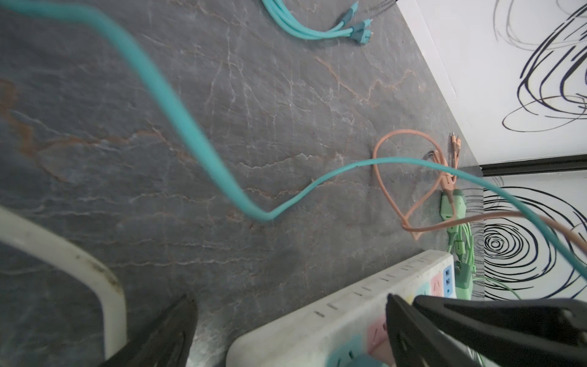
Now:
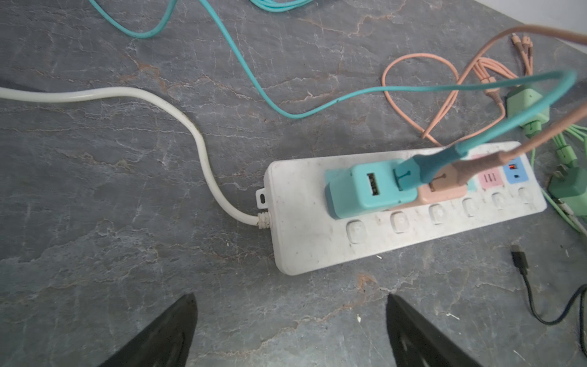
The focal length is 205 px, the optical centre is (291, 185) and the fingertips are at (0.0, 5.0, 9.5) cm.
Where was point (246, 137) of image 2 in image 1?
[218, 261]
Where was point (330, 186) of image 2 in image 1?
out of view
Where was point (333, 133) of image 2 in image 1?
[329, 240]
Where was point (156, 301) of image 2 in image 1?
out of view
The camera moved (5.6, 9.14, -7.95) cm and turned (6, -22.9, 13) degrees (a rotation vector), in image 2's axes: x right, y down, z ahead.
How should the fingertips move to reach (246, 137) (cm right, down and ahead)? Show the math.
Same point in image 1: (218, 261)
Lens distortion: small
With the camera's turn undone = (218, 261) rotated by (-6, 22.9, -13) degrees = (322, 288)
Disparity in y = 288 - 137 = 151 px
Pixels from centre = 288 - 185 = 103 px
Depth = (focal length * move down - pixels from centre * move ahead) / disparity = (205 * 9.14 - 103 * (-7.95)) / 151 = (1873.7 - (-818.85)) / 151 = 2692.55 / 151 = 17.8 cm
Right of the camera ~ -3.9 cm
Down from the camera ~ -3.9 cm
Offset = (right, down, depth) - fingertips = (-3.9, -3.9, 17.8) - (0.0, 5.0, 9.5) = (-3.9, -8.9, 8.3) cm
Between the fingers? no
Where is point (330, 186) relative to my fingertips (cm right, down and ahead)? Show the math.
Same point in image 1: out of view, so can't triangulate
Estimated depth ~ 14.7 cm
Right of the camera = (x - centre x) * depth / focal length = (330 - 291) * 14.7 / 205 = 2.8 cm
Down from the camera = (y - centre y) * depth / focal length = (186 - 185) * 14.7 / 205 = 0.1 cm
Offset = (right, down, depth) - fingertips = (2.8, 0.1, 14.7) - (0.0, 5.0, 9.5) = (2.8, -4.9, 5.2) cm
Between the fingers? no
